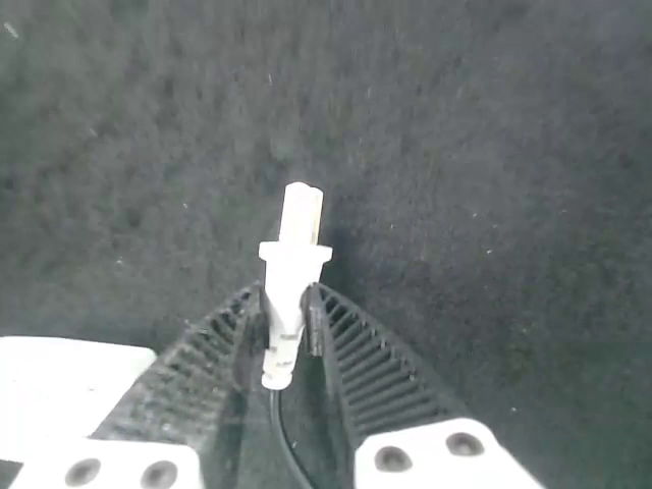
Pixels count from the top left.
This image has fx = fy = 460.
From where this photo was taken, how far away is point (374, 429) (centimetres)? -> The depth is 8.2 centimetres.
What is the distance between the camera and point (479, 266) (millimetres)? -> 142 millimetres or so.
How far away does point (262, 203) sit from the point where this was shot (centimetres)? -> 14.4 centimetres.
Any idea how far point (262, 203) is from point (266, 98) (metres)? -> I'd say 0.034 metres.
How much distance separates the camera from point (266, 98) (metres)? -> It's roughly 0.147 metres from the lens.
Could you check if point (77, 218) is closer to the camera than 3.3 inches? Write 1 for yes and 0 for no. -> 0
